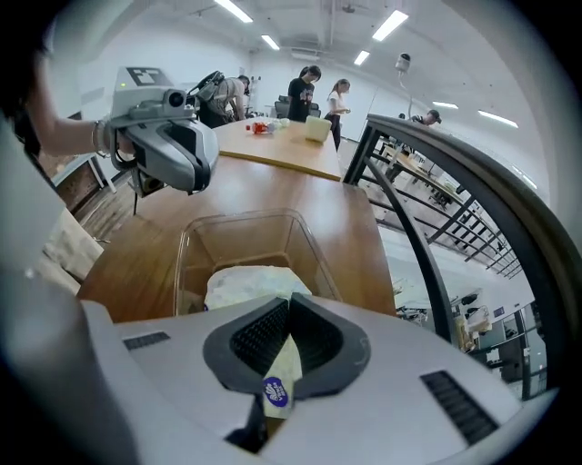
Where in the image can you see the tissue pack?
(247, 281)

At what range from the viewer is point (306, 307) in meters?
0.09

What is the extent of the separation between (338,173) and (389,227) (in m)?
1.32

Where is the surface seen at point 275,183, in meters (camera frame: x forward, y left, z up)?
(0.385, 0.047, 0.132)

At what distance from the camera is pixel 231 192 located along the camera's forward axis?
1.079 feet

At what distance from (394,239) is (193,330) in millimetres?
1720

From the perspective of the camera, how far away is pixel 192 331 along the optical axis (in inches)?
1.84

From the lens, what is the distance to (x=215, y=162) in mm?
100

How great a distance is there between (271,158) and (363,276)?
46.9cm

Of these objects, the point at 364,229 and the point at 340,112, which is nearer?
the point at 364,229

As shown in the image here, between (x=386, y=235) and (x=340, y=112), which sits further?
(x=340, y=112)

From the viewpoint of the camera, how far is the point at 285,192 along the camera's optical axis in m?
0.37

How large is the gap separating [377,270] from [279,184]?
32.7 cm

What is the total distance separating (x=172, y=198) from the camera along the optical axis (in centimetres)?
27.7

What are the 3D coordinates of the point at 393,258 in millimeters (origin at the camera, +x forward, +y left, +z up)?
(1177, -1000, -286)

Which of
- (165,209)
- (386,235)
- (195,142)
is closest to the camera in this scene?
(195,142)

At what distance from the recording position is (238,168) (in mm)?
416

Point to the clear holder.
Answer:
(305, 240)

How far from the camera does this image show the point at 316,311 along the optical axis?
0.08 meters
